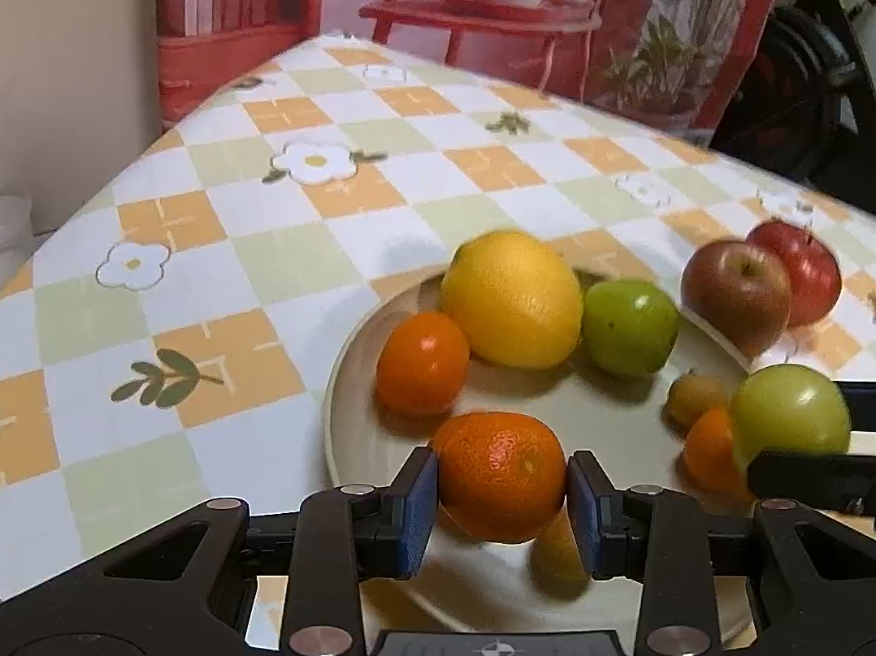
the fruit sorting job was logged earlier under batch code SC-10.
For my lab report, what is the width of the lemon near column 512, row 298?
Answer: About 6.1cm.
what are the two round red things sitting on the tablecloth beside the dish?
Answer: apples
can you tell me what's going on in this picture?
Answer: a black gripper is holding an orange citrus fruit over a plate of assorted fruit on a checkered, flower-patterned tablecloth.
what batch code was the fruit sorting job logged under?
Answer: SC-10
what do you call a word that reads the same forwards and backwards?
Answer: a palindrome
